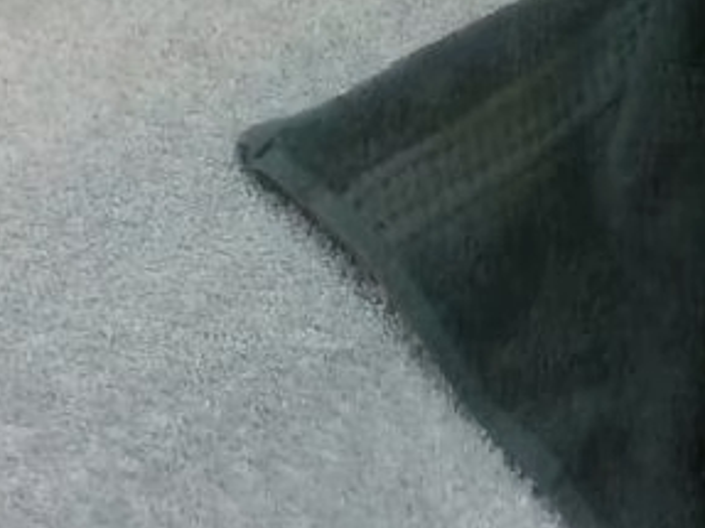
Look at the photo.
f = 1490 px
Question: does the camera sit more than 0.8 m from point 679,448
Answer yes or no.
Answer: no

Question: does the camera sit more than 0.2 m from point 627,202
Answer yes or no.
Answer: yes

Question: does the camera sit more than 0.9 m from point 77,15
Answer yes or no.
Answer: no

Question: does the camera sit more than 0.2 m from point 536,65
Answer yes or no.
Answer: yes

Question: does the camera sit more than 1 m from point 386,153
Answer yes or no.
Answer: no

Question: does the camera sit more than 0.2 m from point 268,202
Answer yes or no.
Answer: yes

